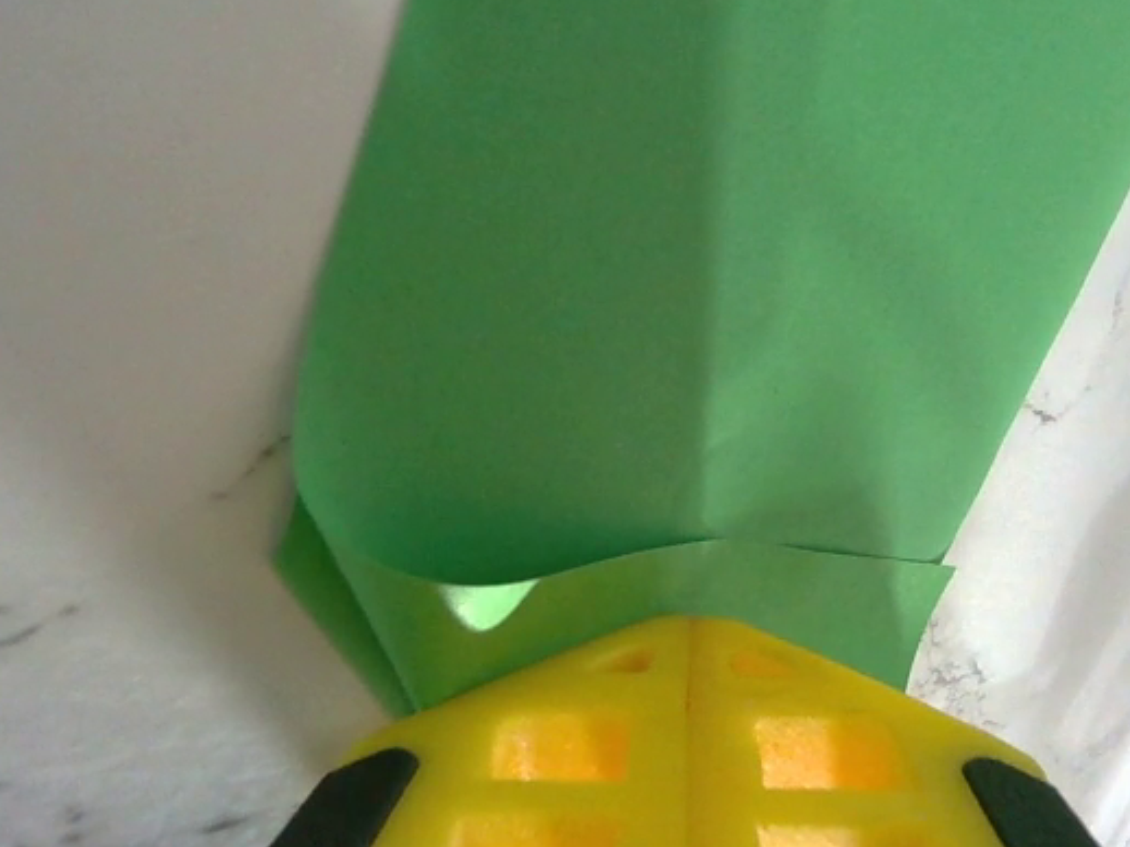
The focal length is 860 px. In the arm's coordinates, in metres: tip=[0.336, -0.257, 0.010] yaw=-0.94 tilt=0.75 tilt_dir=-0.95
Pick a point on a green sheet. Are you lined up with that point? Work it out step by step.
Green sheet: at (742, 173)
Going straight down, the gripper lands at: (687, 663)
Gap right in the picture ≈ 0.006 m
Gap up in the picture ≈ 0.054 m
Picture right, in the arm's axes = (cos(yaw), sin(yaw)) = (cos(-0.94), sin(-0.94)) = (0.590, -0.808)
Picture up, in the arm's axes = (-sin(yaw), cos(yaw)) = (0.808, 0.590)
Move = gap right × picture right + gap up × picture up = 0.006 × (0.590, -0.808) + 0.054 × (0.808, 0.590) = (0.047, 0.027) m
Target = tip + move = (0.336, -0.257) + (0.047, 0.027) = (0.383, -0.230) m
Distance to move = √(0.047² + 0.027²) = 0.054 m
Lined up (within 0.02 m)? 0.054 ≥ 0.02, so no
